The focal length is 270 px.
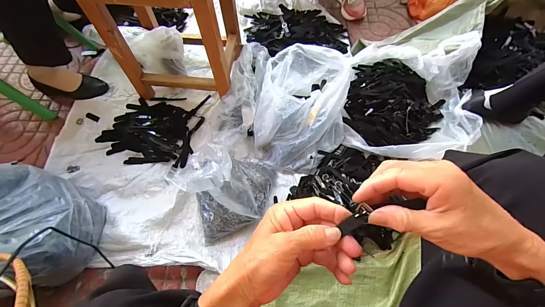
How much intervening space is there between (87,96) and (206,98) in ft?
1.31

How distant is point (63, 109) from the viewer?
880mm

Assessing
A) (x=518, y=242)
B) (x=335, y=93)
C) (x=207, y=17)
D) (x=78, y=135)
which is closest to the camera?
(x=518, y=242)

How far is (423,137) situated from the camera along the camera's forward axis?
2.542 feet

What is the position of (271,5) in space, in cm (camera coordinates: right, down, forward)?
(-0.5, -56.4, 104.0)

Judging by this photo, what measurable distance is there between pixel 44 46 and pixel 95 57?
255 mm

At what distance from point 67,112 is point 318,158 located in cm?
80.7

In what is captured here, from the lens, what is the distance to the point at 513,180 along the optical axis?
0.36 meters

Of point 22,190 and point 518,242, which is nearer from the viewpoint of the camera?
point 518,242

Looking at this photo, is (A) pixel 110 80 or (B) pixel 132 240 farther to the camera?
(A) pixel 110 80

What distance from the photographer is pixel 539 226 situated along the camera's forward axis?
339 mm

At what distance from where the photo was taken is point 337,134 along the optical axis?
79.7cm

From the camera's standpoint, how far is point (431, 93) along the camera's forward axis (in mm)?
839

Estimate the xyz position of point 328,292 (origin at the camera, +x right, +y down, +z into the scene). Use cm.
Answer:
(13.1, 32.5, 63.6)

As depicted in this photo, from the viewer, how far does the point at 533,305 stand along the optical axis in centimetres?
21.3

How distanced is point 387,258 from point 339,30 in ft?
2.59

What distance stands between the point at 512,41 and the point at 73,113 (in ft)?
4.59

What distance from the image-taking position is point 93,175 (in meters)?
0.76

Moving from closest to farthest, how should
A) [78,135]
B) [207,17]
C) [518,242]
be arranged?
1. [518,242]
2. [207,17]
3. [78,135]

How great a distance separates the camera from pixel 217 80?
77.7cm

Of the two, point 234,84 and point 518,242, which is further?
point 234,84

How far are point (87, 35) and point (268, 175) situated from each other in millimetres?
641

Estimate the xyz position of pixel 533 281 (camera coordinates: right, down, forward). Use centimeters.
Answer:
(20.2, 9.9, 21.1)
